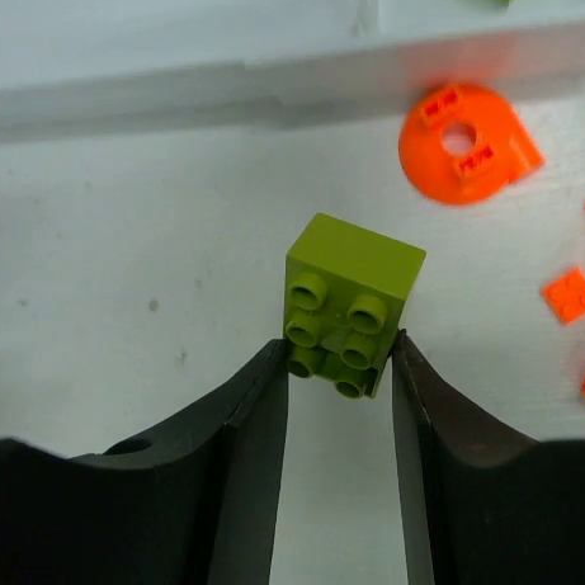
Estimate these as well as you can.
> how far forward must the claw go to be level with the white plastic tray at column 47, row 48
About 15.3 cm along the axis.
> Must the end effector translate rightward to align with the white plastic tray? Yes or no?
no
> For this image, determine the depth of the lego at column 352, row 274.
About 11.5 cm from the camera.
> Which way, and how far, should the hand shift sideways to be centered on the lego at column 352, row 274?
My estimate is 0.4 cm right.
